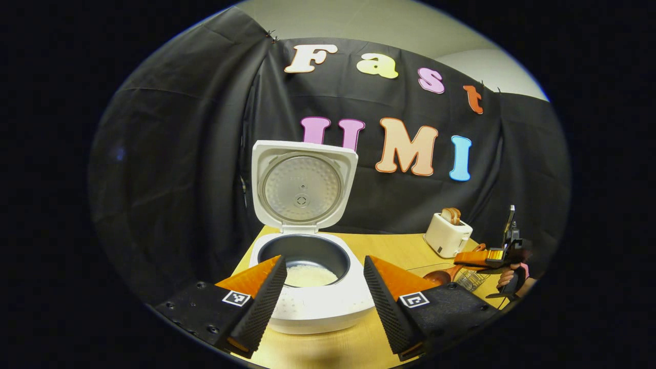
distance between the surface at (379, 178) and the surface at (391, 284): 73.8 cm
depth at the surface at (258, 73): 62.1 cm
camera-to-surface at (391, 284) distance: 8.6 cm
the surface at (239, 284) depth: 8.1 cm
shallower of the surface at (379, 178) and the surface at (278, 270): the surface at (278, 270)
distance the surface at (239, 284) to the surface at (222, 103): 76.0 cm
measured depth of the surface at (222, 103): 51.4 cm
